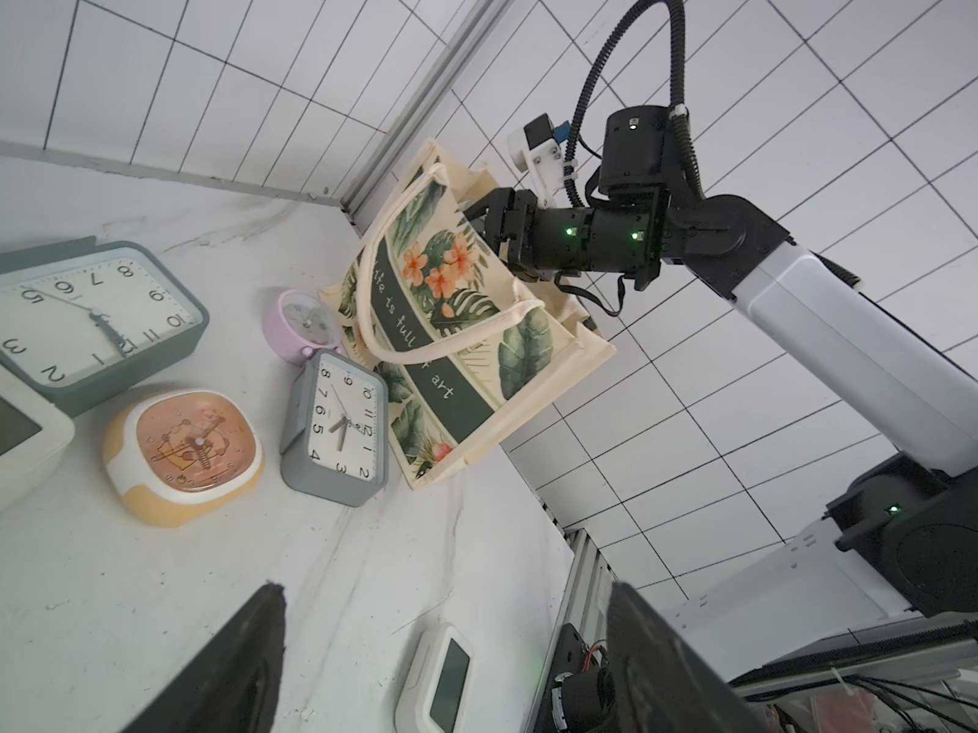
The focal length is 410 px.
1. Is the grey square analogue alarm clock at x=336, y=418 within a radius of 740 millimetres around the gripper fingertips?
Yes.
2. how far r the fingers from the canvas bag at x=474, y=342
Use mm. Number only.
303
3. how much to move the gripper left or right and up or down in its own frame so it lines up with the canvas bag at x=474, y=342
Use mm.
37 to the right, then 67 down
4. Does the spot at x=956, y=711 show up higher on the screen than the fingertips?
No.
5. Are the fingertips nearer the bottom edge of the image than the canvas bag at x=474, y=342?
Yes.
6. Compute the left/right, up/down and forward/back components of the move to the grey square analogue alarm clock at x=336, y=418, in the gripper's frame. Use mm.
103 to the left, then 148 down, then 295 forward
